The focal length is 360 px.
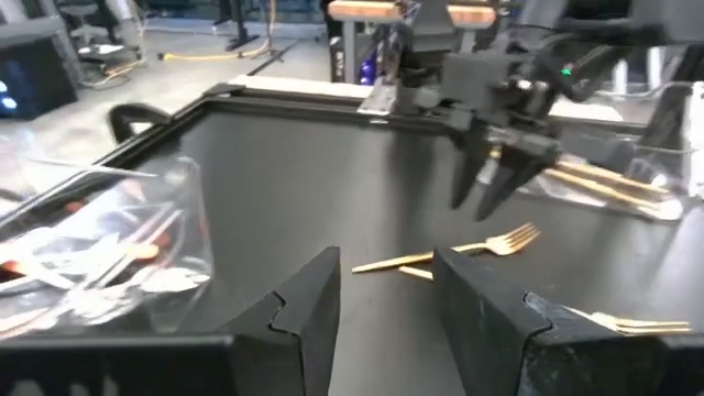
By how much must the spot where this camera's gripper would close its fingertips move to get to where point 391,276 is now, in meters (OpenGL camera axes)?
(0.021, -0.048, -0.207)

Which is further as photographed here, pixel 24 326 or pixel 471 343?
pixel 24 326

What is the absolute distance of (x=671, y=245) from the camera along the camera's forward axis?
0.347 meters

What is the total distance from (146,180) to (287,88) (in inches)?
12.95

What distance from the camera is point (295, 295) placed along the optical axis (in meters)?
0.073

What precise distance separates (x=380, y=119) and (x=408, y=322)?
0.367 metres

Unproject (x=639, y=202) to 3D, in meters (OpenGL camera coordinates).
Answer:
(0.322, -0.002, -0.400)

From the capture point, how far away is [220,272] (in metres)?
0.323

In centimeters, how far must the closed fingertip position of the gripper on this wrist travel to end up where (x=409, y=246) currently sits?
24.2

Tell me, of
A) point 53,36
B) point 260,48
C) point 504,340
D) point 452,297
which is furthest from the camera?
point 260,48

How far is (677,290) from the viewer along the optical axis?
303 mm

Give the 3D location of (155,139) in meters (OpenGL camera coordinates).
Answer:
(-0.295, 0.092, -0.522)

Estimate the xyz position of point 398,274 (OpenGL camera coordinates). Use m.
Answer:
(0.039, -0.065, -0.319)

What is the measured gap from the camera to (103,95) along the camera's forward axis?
2884 millimetres

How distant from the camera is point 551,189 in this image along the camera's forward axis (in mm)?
420

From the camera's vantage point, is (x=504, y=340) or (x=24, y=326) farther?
(x=24, y=326)

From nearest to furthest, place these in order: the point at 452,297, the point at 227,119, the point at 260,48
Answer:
the point at 452,297
the point at 227,119
the point at 260,48

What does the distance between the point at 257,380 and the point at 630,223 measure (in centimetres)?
45.2

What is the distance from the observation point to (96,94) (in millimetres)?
2888

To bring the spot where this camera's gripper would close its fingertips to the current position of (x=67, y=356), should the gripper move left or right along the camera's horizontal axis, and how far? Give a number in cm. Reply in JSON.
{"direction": "left", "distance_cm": 3.9}

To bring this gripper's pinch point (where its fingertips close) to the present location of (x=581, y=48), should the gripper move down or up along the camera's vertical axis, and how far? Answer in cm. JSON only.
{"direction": "up", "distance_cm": 13.3}

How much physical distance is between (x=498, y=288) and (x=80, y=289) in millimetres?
342

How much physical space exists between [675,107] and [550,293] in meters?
0.361

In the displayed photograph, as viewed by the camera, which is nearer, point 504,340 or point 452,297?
point 504,340

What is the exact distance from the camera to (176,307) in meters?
0.288

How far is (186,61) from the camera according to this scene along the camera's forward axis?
3585 mm

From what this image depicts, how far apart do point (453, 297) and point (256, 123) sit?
1.776ft
